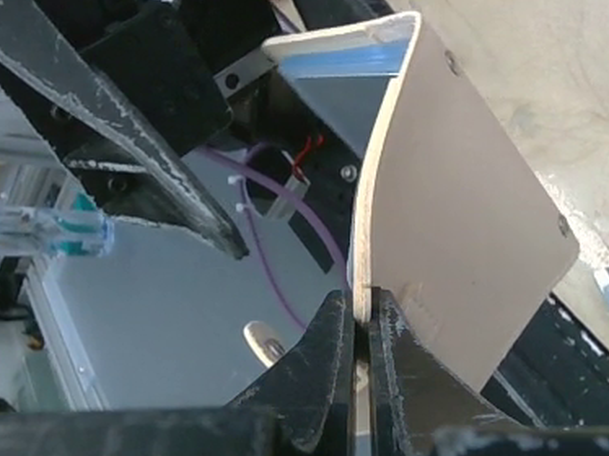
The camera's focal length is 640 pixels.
- distance camera to the spot at pixel x=600, y=223: 372 mm
- distance camera to the spot at pixel x=500, y=271: 178 mm
- the spot at pixel x=448, y=145 depth: 160 mm
- the spot at pixel x=249, y=118 distance to camera: 461 mm
